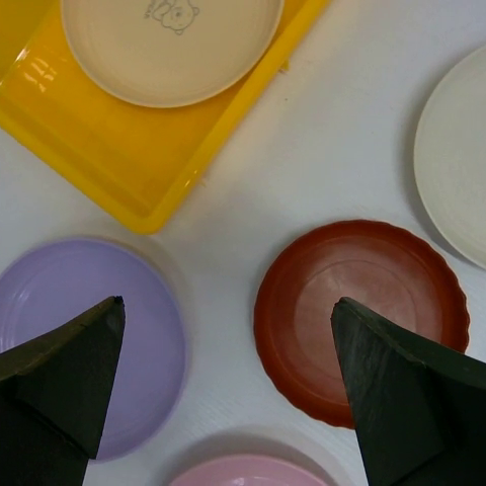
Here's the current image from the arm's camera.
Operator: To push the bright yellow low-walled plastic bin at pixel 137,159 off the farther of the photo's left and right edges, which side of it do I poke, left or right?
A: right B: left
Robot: B
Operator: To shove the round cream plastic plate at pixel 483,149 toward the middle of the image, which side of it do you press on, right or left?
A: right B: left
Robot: A
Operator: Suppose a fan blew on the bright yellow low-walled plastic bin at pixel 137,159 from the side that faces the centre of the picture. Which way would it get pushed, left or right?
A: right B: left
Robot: B
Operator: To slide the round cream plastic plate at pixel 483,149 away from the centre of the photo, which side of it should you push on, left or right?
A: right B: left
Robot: B
